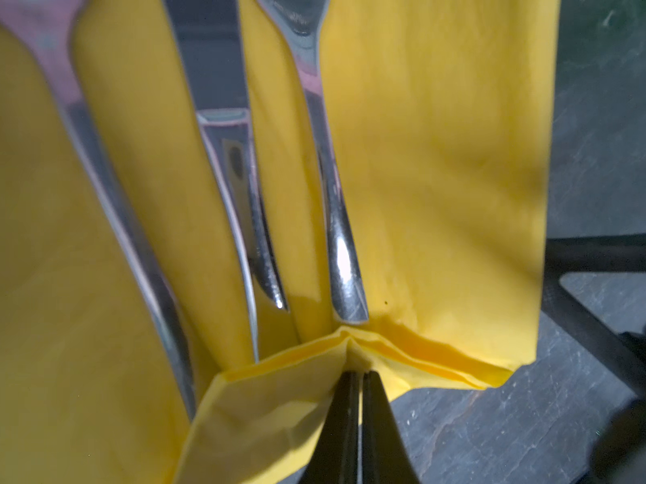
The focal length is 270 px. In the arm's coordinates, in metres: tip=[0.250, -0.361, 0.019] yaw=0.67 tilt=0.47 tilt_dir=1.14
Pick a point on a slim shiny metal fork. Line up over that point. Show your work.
Slim shiny metal fork: at (40, 21)
Spot straight below the gripper: (347, 377)
Gap right in the image ≈ -0.061 m
Gap up in the image ≈ 0.095 m
Image right, in the arm's axes = (cos(yaw), sin(yaw)) = (cos(0.67), sin(0.67)) = (0.784, 0.621)
Image up, in the arm's axes = (-sin(yaw), cos(yaw)) = (-0.621, 0.784)
Move = gap right × image right + gap up × image up = -0.061 × (0.784, 0.621) + 0.095 × (-0.621, 0.784) = (-0.107, 0.037) m
New position = tip + move = (0.250, -0.361) + (-0.107, 0.037) = (0.143, -0.324) m
Distance to move = √((-0.107)² + 0.037²) = 0.113 m
Lined up already (within 0.02 m)? 0.113 ≥ 0.02, so no
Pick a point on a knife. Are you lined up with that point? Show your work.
Knife: at (204, 21)
Spot straight below the gripper: (347, 377)
Gap right in the image ≈ -0.034 m
Gap up in the image ≈ 0.099 m
Image right, in the arm's axes = (cos(yaw), sin(yaw)) = (cos(0.67), sin(0.67)) = (0.784, 0.621)
Image up, in the arm's axes = (-sin(yaw), cos(yaw)) = (-0.621, 0.784)
Move = gap right × image right + gap up × image up = -0.034 × (0.784, 0.621) + 0.099 × (-0.621, 0.784) = (-0.088, 0.057) m
New position = tip + move = (0.250, -0.361) + (-0.088, 0.057) = (0.162, -0.304) m
Distance to move = √((-0.088)² + 0.057²) = 0.105 m
Lined up (within 0.02 m)? 0.105 ≥ 0.02, so no
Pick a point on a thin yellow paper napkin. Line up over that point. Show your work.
Thin yellow paper napkin: at (439, 74)
Spot straight below the gripper: (347, 377)
Gap right in the image ≈ 0.031 m
Gap up in the image ≈ 0.097 m
Image right, in the arm's axes = (cos(yaw), sin(yaw)) = (cos(0.67), sin(0.67)) = (0.784, 0.621)
Image up, in the arm's axes = (-sin(yaw), cos(yaw)) = (-0.621, 0.784)
Move = gap right × image right + gap up × image up = 0.031 × (0.784, 0.621) + 0.097 × (-0.621, 0.784) = (-0.036, 0.095) m
New position = tip + move = (0.250, -0.361) + (-0.036, 0.095) = (0.214, -0.266) m
Distance to move = √((-0.036)² + 0.095²) = 0.102 m
Lined up already (within 0.02 m)? 0.102 ≥ 0.02, so no
